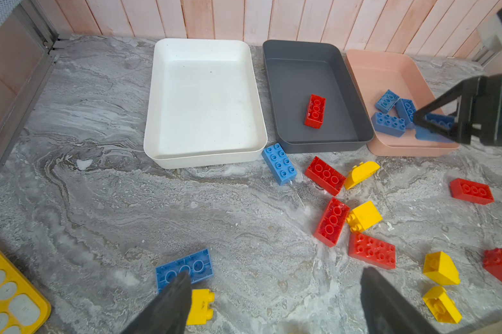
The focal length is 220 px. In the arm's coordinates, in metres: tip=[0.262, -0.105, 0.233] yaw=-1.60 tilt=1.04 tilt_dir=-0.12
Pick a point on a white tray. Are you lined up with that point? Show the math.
White tray: pixel (204, 123)
Going straight down, the gripper lands at: (249, 299)
Gap right in the picture ≈ -0.098 m
Gap up in the picture ≈ 0.259 m
Picture right, in the arm's axes = (cos(yaw), sin(yaw)) = (cos(-1.60), sin(-1.60)) = (-0.029, -1.000)
Picture up, in the arm's axes = (-sin(yaw), cos(yaw)) = (1.000, -0.029)
Move = gap right · picture right + gap up · picture up = -0.098 · (-0.029, -1.000) + 0.259 · (1.000, -0.029) = (0.262, 0.090) m
New position = tip + move = (0.262, -0.105) + (0.262, 0.090) = (0.524, -0.015) m
Distance to move = √(0.262² + 0.090²) = 0.277 m
Lined up (within 0.02 m)? 0.277 ≥ 0.02, so no
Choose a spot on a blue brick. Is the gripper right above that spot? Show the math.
Blue brick: pixel (274, 156)
Going straight down, the gripper lands at: (249, 299)
Gap right in the picture ≈ 0.031 m
Gap up in the picture ≈ 0.193 m
Picture right, in the arm's axes = (cos(yaw), sin(yaw)) = (cos(-1.60), sin(-1.60)) = (-0.029, -1.000)
Picture up, in the arm's axes = (-sin(yaw), cos(yaw)) = (1.000, -0.029)
Move = gap right · picture right + gap up · picture up = 0.031 · (-0.029, -1.000) + 0.193 · (1.000, -0.029) = (0.192, -0.037) m
New position = tip + move = (0.262, -0.105) + (0.192, -0.037) = (0.454, -0.142) m
Distance to move = √(0.192² + (-0.037)²) = 0.196 m
Lined up (within 0.02 m)? 0.196 ≥ 0.02, so no
